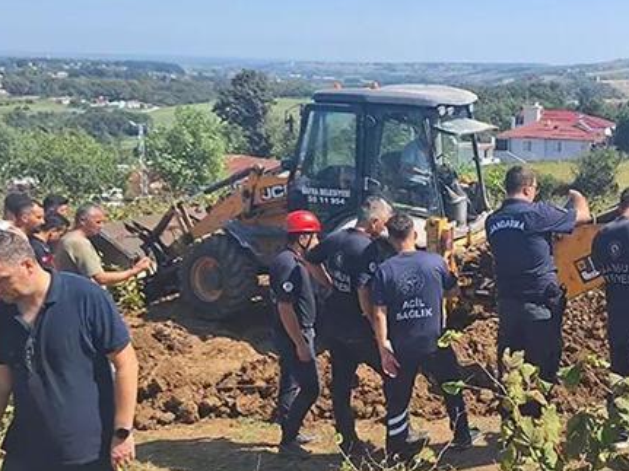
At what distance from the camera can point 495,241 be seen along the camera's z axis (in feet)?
20.7

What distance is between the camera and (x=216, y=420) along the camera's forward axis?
24.7ft

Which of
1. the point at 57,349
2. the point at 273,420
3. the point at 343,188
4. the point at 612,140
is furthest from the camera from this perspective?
the point at 612,140

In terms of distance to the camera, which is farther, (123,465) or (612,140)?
(612,140)

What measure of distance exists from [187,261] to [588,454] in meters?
7.32

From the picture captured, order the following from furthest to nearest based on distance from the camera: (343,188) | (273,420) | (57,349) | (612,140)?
(612,140) → (343,188) → (273,420) → (57,349)

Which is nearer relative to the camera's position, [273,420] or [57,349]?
[57,349]

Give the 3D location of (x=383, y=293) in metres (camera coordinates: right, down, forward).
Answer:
(0.39, 0.34, 5.76)

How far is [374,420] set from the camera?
24.1 feet

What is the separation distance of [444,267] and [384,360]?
0.65 meters

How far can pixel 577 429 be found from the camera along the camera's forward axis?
3.19m

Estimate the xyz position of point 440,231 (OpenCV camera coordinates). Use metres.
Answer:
(1.01, -0.04, 8.06)

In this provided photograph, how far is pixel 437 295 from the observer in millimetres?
5829

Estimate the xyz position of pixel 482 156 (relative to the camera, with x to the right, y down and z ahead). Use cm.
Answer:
(167, -78, 997)

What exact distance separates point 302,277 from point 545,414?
303 centimetres

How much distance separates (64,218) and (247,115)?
209ft

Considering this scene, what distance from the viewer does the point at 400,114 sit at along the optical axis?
8971mm

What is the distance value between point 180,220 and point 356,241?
5.34 metres

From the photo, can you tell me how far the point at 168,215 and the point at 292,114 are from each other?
2240 mm

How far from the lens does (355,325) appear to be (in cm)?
619

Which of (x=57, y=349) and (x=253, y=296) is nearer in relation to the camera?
(x=57, y=349)

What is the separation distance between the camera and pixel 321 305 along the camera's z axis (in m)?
6.93

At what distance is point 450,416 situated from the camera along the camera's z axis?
6385 millimetres
